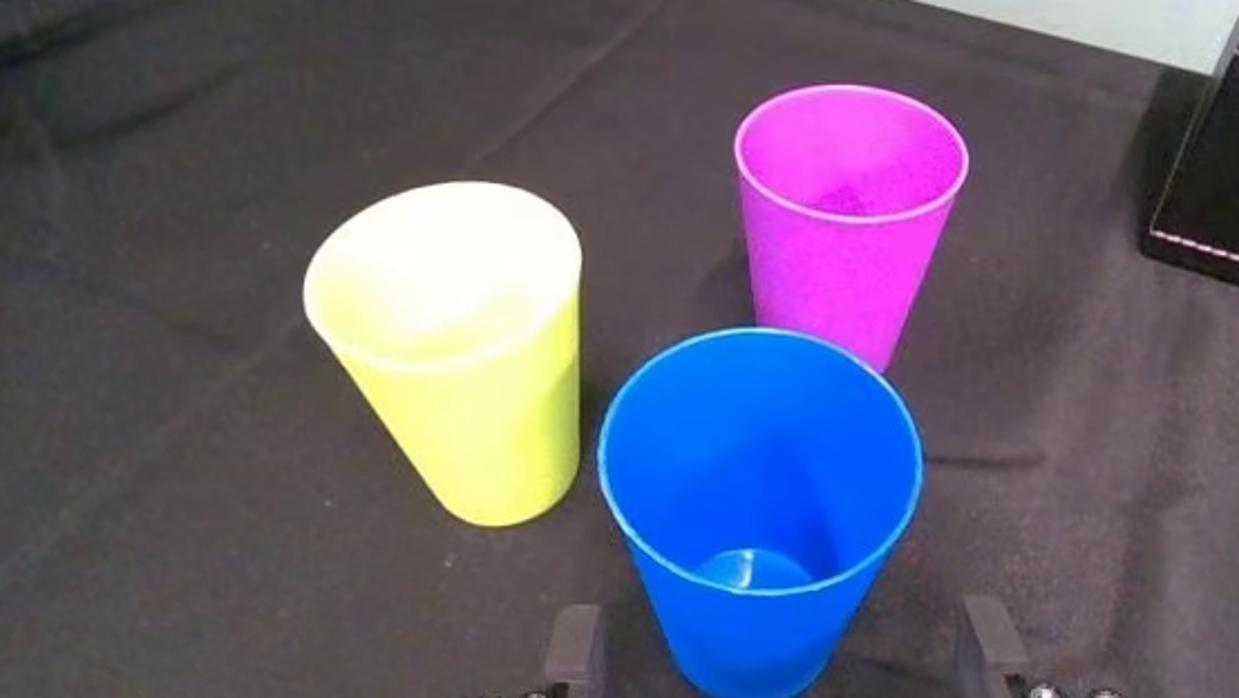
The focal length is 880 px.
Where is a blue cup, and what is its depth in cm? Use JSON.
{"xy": [757, 455], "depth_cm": 22.1}
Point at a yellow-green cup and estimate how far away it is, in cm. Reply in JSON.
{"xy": [443, 291], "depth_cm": 24.0}
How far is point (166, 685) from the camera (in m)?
0.223
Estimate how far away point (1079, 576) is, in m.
0.246
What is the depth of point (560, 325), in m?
0.204
